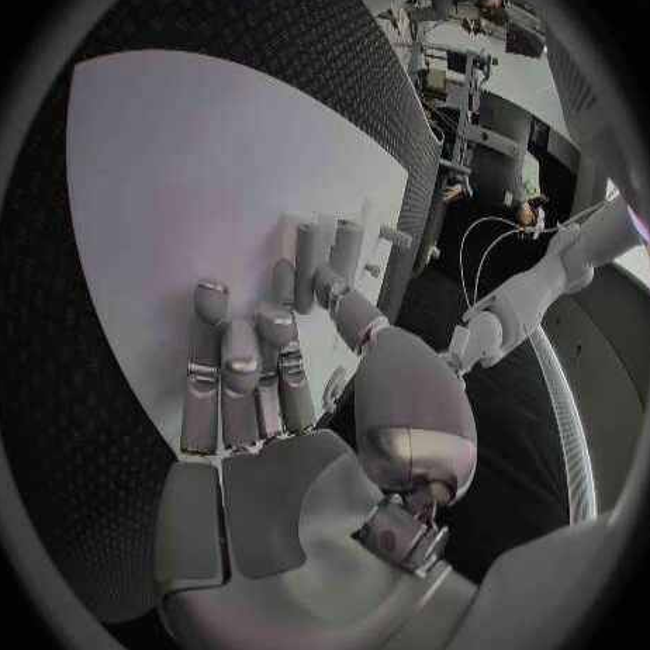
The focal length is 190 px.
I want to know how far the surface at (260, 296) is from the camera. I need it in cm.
12.5 centimetres
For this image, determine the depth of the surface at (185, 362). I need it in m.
0.092 metres
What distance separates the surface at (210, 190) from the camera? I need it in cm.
7.0 centimetres
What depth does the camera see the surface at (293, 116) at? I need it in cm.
8.5 centimetres
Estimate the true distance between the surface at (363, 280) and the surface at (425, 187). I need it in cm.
37.3 centimetres
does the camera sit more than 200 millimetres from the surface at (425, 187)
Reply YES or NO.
YES
